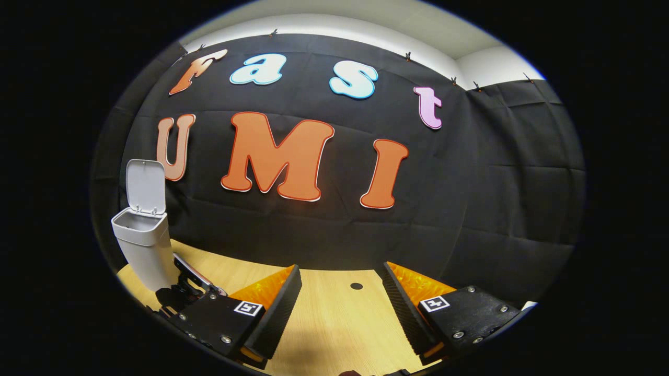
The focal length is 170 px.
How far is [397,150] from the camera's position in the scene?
0.61 meters

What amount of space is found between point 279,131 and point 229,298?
54.4cm

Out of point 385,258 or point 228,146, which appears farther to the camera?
point 385,258

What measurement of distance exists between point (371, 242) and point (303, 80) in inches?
30.49

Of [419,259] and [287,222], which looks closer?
[287,222]

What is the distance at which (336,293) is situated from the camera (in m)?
0.51

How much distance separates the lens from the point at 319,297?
473 millimetres

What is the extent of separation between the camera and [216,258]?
0.54 metres

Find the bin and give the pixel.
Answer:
[142, 245]

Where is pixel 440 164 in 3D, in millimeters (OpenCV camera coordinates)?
(492, -146, 662)

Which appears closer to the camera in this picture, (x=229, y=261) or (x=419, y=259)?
(x=229, y=261)

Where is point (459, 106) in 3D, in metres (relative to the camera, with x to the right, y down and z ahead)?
(0.712, -0.556, 0.632)

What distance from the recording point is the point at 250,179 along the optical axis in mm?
509

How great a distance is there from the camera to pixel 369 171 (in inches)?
23.43

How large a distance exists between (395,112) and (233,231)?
83.1 centimetres

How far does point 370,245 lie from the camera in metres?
0.66

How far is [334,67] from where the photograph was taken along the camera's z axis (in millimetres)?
500

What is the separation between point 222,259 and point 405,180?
0.86 meters
